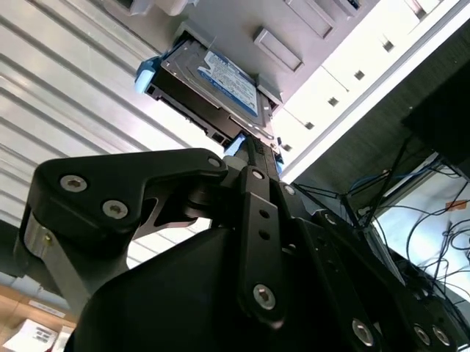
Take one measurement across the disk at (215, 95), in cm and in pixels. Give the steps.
Real size ≈ 10.2 cm
Endpoints: (160, 56), (276, 138)
Size in pixels = √((276 − 160)² + (138 − 56)²) = 142 px
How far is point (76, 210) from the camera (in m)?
0.069
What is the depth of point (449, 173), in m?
1.131
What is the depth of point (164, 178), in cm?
9.4
